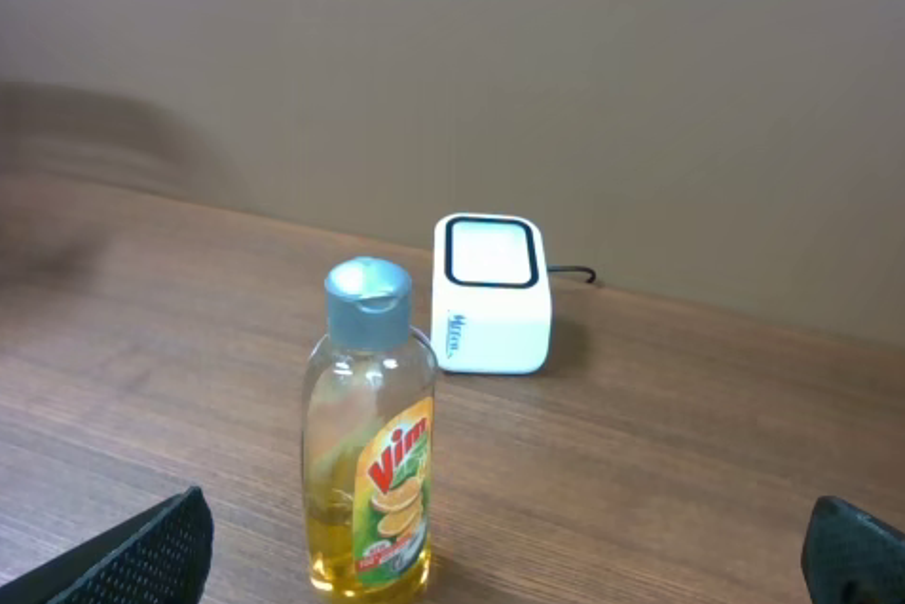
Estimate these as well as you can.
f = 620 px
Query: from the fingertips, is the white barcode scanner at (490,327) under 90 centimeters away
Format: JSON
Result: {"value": true}
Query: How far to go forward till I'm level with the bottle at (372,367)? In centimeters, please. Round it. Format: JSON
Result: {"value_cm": 13}
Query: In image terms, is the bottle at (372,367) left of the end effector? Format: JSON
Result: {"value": true}
